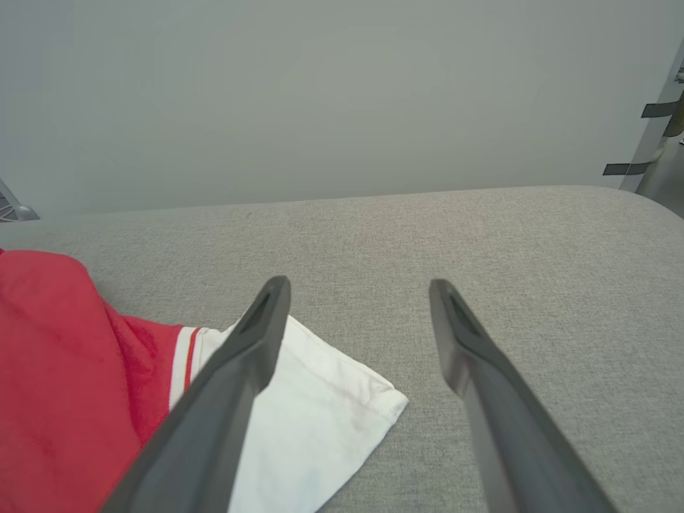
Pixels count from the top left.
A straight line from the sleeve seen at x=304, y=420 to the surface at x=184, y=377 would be 8 cm long.
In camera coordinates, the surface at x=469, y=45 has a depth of 45 cm.
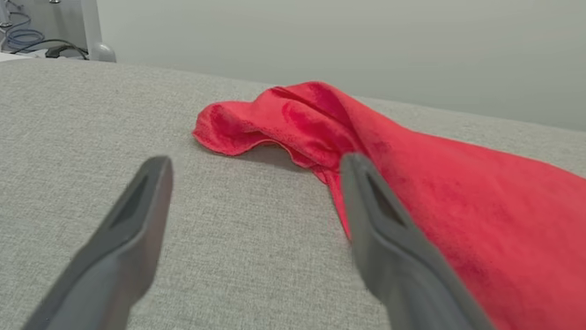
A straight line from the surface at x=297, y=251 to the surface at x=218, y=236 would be 5 cm long.
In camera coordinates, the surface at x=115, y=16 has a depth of 66 cm.
